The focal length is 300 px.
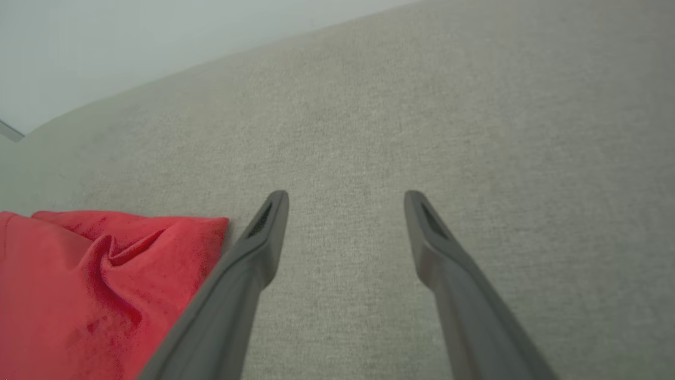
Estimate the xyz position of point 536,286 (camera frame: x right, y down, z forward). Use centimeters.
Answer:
(10.6, 5.2, 15.3)

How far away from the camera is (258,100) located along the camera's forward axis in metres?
0.32

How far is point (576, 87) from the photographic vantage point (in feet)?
0.68

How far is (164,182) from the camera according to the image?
0.932 feet

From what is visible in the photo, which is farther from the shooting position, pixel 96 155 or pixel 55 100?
pixel 55 100

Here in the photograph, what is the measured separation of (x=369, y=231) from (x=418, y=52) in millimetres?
196

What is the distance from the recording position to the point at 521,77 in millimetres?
226

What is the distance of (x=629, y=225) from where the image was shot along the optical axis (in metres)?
0.15

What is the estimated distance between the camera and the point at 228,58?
16.95 inches

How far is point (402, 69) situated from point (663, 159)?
19.9cm

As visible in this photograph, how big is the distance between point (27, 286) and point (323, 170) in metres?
0.22

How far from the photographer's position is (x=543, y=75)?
0.22m

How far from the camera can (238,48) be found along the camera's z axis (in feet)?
1.96

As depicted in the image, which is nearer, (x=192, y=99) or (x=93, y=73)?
(x=192, y=99)

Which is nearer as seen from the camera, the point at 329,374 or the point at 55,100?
the point at 329,374

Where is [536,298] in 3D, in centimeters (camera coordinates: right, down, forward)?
(10.5, 5.7, 15.0)

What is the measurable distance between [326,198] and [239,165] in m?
0.10

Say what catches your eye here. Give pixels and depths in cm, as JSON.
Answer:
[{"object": "bare counter", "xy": [500, 119], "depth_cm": 20.9}, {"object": "garment", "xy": [81, 287], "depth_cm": 18.2}]
